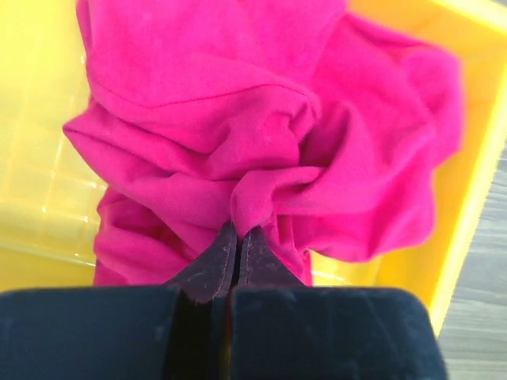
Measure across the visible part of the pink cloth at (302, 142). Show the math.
True size ≈ 23.4 cm
Edges: (72, 142), (459, 142)
Size in pixels = 459 − 72 = 387 px
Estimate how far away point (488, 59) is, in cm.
19.9
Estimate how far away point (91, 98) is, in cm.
17.4
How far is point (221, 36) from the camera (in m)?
0.167
